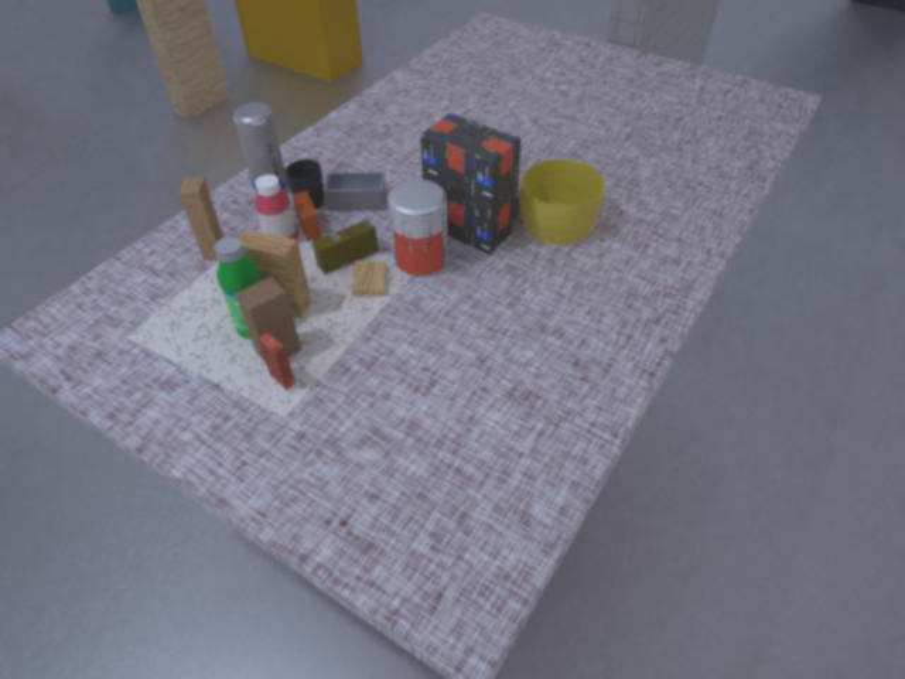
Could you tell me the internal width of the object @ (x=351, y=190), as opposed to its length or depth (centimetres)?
about 3.9 centimeters
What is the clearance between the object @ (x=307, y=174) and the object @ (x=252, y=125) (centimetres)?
about 2.3 centimeters
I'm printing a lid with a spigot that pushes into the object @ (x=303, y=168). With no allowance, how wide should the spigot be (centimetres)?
about 5.0 centimeters
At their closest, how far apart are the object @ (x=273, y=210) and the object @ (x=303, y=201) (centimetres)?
about 0.8 centimeters
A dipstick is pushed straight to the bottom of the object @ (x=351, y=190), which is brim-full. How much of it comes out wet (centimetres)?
about 3.2 centimeters
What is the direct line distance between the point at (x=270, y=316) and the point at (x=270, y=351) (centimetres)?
about 4.4 centimeters
